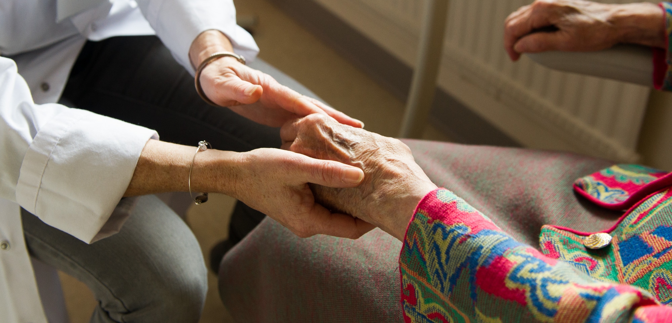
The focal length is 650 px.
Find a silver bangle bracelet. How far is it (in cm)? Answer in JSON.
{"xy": [204, 194], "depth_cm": 66.8}
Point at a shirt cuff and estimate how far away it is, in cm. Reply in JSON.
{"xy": [80, 172], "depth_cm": 61.2}
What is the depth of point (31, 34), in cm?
77.0
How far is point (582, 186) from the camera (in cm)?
68.3
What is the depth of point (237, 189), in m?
0.635
